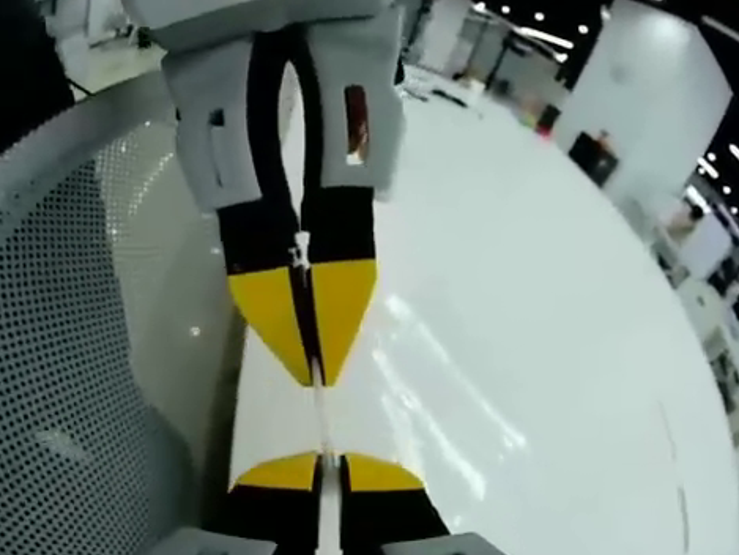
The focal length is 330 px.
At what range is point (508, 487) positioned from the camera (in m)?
0.201

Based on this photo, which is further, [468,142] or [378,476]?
[468,142]

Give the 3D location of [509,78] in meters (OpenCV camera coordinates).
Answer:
(1.984, -2.690, 3.665)

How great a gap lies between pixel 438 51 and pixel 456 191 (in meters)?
4.804

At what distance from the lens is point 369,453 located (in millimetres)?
190

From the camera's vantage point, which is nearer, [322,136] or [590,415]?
[322,136]

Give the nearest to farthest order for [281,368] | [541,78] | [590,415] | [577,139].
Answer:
[281,368] → [590,415] → [577,139] → [541,78]

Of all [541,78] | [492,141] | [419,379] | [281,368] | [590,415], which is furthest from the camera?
[541,78]

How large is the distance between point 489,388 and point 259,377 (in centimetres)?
18.4

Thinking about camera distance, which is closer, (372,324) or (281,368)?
(281,368)

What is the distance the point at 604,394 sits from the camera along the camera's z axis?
0.309 m

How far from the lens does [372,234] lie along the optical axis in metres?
0.100

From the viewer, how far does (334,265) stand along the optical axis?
101 mm

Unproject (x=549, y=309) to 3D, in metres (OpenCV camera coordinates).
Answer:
(0.224, 0.037, 0.370)

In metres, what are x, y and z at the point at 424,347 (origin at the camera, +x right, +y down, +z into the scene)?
(0.045, 0.056, 0.263)

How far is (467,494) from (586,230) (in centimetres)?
68.1

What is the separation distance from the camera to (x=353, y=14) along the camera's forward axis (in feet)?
0.237

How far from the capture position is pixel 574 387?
0.298 m

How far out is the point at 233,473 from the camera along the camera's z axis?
5.99 inches

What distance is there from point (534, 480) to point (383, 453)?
0.456ft

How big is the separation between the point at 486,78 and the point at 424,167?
4.682 metres

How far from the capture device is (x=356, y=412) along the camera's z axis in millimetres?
207

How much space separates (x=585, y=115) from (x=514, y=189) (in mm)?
2512
